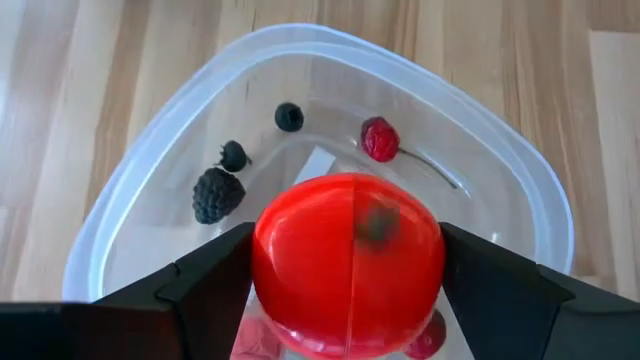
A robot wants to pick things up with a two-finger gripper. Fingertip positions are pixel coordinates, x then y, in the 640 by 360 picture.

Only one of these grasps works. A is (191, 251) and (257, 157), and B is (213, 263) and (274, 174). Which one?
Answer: A

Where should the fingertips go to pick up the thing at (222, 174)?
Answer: [[188, 177], [254, 224]]

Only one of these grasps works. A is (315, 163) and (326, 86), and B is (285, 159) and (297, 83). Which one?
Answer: B

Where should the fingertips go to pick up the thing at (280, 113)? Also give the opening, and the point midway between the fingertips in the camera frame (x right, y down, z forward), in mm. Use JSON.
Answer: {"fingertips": [[259, 165], [319, 78]], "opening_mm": 59, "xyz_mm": [-18, -34, 178]}

